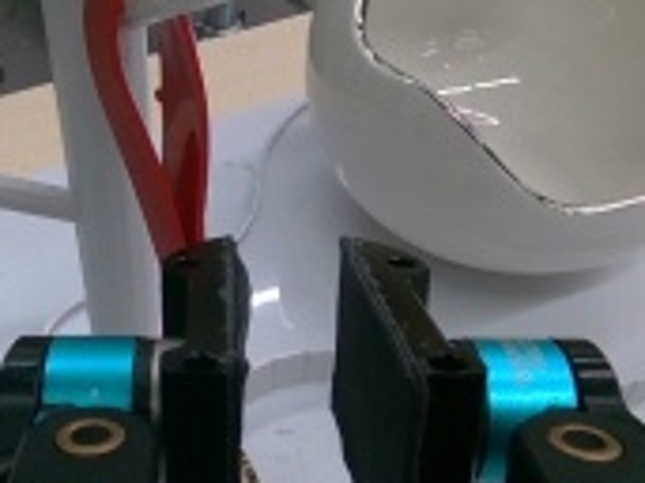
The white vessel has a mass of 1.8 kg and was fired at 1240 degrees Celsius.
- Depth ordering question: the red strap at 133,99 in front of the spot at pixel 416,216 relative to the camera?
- Yes.
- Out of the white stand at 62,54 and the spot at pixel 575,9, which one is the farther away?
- The spot at pixel 575,9.
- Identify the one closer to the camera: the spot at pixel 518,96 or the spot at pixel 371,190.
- The spot at pixel 371,190.
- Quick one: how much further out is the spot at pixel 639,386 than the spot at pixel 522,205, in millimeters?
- 35 mm.
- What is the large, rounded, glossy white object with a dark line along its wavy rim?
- It is a white bowl.
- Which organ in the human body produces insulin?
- The pancreas produces insulin in the human body.
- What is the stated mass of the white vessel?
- The stated mass of the white vessel is 1.8 kg.
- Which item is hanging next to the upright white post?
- A red strap-like item
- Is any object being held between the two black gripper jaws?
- No, the space between the two black gripper jaws is empty.
